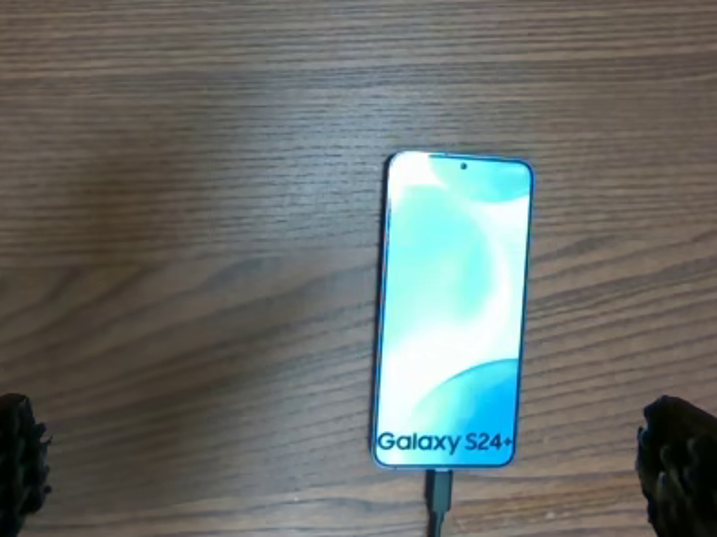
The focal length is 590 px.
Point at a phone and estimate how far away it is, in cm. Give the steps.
Pixel: (459, 210)
Edge pixels: (443, 466), (462, 156)
Size in the image = sqrt((462 - 443)^2 + (466 - 156)^2) = 311 px
True size: about 15.6 cm
Depth = focal length * true size / size in the image = 590 * 15.6 / 311 = 29.6 cm
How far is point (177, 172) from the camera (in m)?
0.284
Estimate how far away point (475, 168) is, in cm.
29.4
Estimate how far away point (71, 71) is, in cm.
27.6
